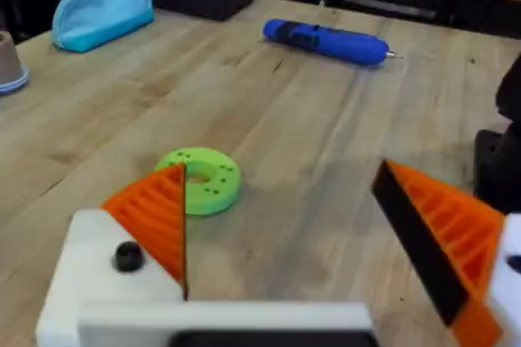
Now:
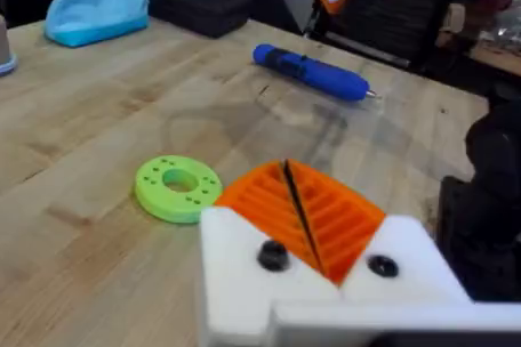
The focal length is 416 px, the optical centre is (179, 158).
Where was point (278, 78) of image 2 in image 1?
[291, 52]
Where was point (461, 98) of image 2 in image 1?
[491, 45]
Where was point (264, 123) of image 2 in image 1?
[281, 101]
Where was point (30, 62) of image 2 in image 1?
[42, 73]
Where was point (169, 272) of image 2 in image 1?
[195, 265]
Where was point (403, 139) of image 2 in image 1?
[431, 98]
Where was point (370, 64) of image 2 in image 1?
[388, 23]
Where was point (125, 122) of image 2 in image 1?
[139, 120]
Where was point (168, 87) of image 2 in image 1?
[179, 78]
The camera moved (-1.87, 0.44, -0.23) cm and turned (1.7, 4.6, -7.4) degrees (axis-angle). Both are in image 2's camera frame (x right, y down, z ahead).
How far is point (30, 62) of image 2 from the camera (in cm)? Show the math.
Same point in image 1: (42, 73)
Lens distortion: small
Without the rotation = (42, 73) rotated by (-1.7, -4.6, 7.4) degrees = (17, 64)
Parallax in x = 17 - 30 = -13 px
Pixels from centre = 17 - 179 = -162 px
Depth = (focal length * move right - pixels from centre * move ahead) / parallax = (416 * (-1.87) - (-162) * (-0.23)) / (-13) = (-777.92 - 37.26) / (-13) = -815.18 / (-13) = 62.7 cm
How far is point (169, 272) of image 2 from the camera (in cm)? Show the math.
Same point in image 1: (195, 265)
Lens distortion: small
Without the rotation = (195, 265) rotated by (-1.7, -4.6, 7.4) degrees = (147, 277)
Parallax in x = 147 - 169 = -22 px
Pixels from centre = 147 - 179 = -32 px
Depth = (focal length * move right - pixels from centre * move ahead) / parallax = (416 * (-1.87) - (-32) * (-0.23)) / (-22) = (-777.92 - 7.36) / (-22) = -785.28 / (-22) = 35.7 cm
